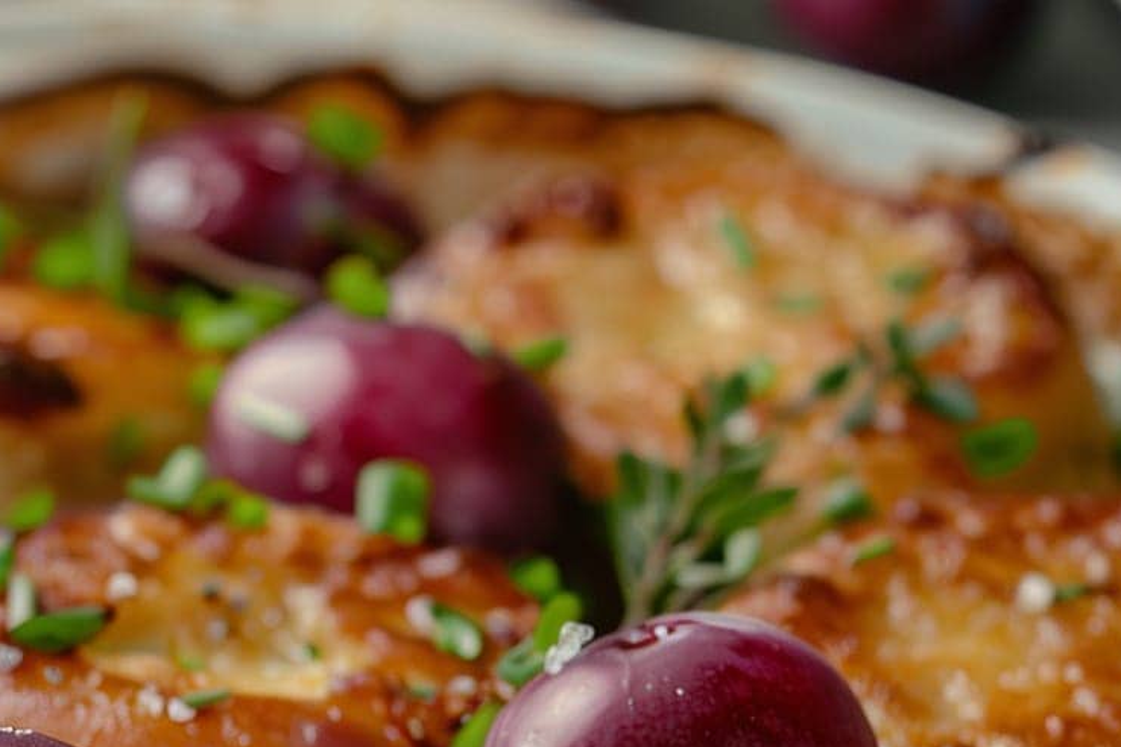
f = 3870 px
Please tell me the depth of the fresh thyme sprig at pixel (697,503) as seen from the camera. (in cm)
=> I'd say 35.4 cm.
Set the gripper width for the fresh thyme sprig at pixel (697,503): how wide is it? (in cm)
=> About 1.5 cm across.
